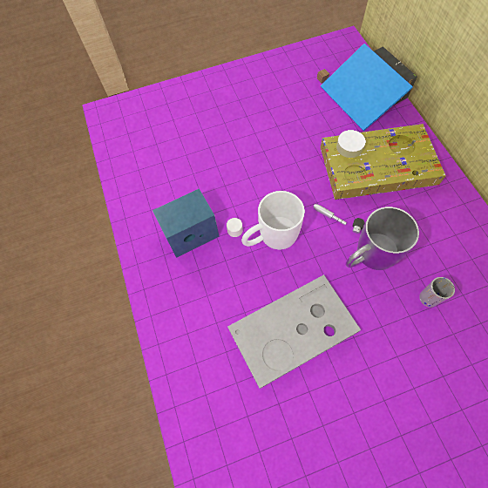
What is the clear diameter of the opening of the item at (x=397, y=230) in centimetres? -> 8.1 centimetres.
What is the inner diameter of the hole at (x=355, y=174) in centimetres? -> 4.4 centimetres.
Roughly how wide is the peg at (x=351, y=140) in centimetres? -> 5.3 centimetres.
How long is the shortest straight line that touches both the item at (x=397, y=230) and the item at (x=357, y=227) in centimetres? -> 1.0 centimetres.
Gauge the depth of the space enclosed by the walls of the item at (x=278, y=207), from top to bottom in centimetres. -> 8.2 centimetres.
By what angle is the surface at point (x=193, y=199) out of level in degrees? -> 0°.
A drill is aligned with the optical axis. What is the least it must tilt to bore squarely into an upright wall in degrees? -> 65°.
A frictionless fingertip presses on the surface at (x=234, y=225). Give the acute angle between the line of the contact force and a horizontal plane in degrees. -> 89°.
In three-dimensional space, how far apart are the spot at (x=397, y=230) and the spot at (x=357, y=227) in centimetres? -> 7.3 centimetres.
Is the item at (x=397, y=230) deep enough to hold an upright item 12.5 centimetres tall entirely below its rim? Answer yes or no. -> No.
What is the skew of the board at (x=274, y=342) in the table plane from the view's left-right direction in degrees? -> 28°.
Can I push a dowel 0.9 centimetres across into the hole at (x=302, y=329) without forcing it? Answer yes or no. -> Yes.
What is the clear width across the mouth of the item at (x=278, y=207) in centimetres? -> 7.4 centimetres.
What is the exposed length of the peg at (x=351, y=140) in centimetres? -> 2.0 centimetres.
